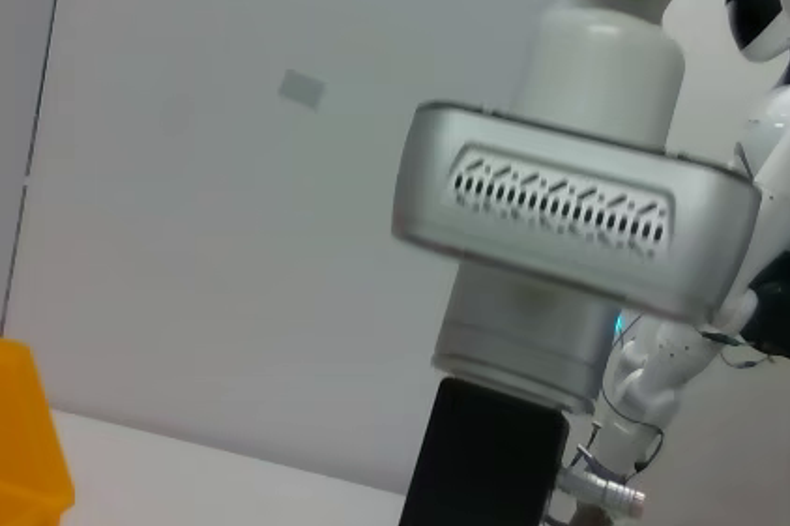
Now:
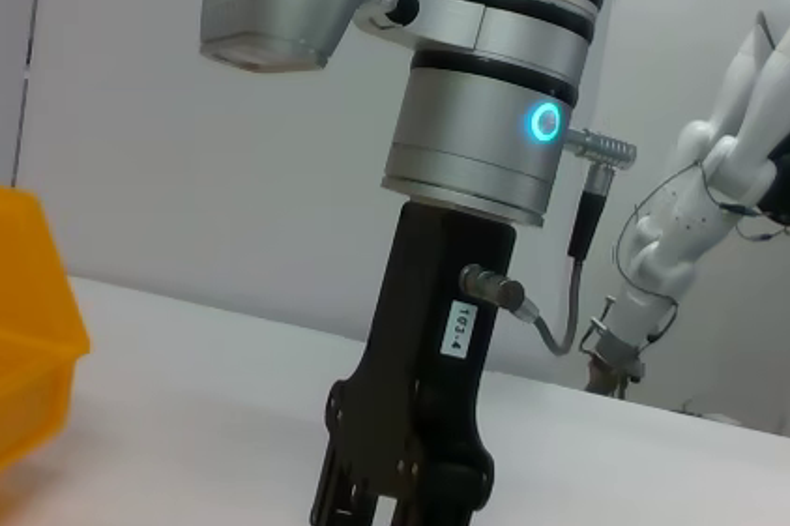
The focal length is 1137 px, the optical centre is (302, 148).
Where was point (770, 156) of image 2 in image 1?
[751, 285]
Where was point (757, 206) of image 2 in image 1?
[739, 335]
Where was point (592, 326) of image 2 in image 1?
[578, 454]
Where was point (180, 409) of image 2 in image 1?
out of view
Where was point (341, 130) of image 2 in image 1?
[327, 268]
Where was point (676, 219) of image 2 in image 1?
[660, 347]
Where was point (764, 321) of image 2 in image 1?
[751, 449]
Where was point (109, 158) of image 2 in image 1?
[99, 291]
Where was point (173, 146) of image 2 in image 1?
[162, 281]
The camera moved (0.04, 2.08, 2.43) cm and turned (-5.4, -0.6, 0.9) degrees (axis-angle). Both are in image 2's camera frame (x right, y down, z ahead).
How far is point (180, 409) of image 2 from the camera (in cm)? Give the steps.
Same point in image 1: out of view, so can't triangulate
Depth: about 59.7 cm
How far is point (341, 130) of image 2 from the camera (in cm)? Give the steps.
Same point in image 1: (327, 268)
Lens distortion: small
With the camera's turn undone = (327, 268) rotated by (5.4, 0.6, -0.9) degrees = (340, 160)
Shift in y = 160 - 130 = 30 px
Pixels from centre = 160 - 148 = 12 px
Depth = (focal length * move down - pixels from centre * move ahead) / shift = (1137 * 2.08 - 12 * 2.43) / 30 = (2364.96 - 29.16) / 30 = 2335.8 / 30 = 77.9 cm
